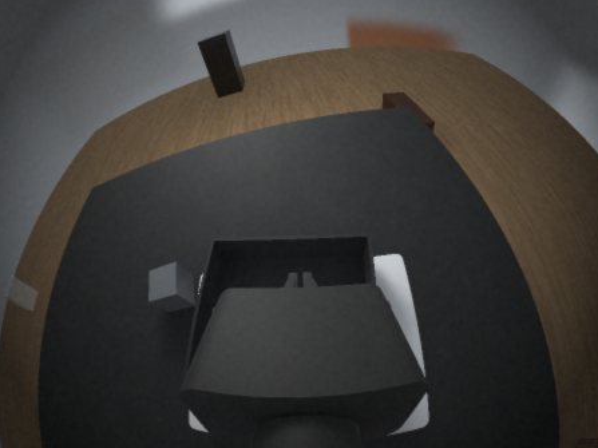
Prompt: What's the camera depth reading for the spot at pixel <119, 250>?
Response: 41.8 cm.

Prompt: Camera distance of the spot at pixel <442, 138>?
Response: 160.2 cm.

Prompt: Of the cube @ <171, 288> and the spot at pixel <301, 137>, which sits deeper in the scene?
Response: The spot at pixel <301, 137>.

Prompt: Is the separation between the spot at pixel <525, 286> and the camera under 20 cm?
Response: No.

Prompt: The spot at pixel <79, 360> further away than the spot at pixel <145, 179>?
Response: No.

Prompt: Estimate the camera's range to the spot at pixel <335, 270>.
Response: 32.5 cm.

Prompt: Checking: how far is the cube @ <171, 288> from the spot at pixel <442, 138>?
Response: 205.0 cm.

